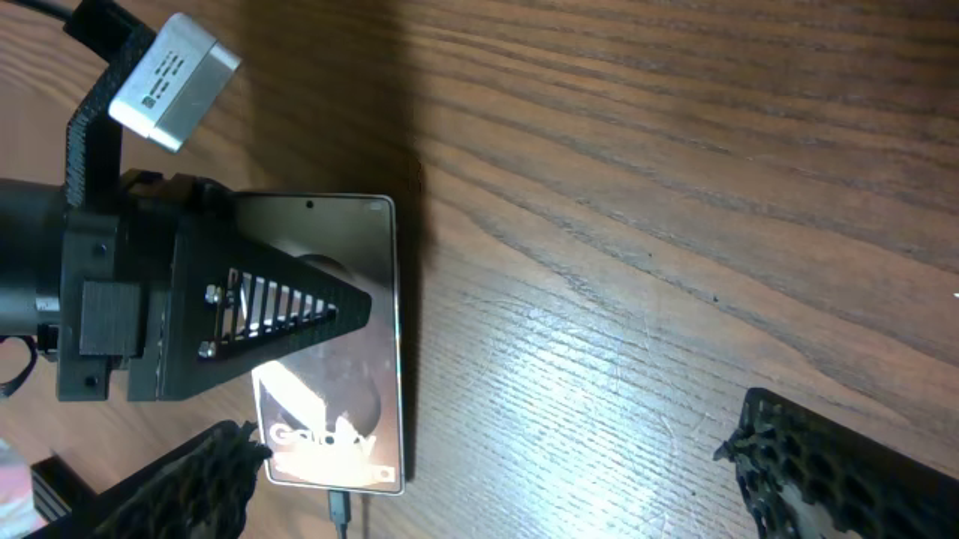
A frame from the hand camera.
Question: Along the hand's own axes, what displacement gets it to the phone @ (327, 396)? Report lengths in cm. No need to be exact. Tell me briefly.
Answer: Shift 8cm left, 9cm down and 12cm forward.

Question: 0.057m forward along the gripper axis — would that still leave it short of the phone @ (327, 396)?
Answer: yes

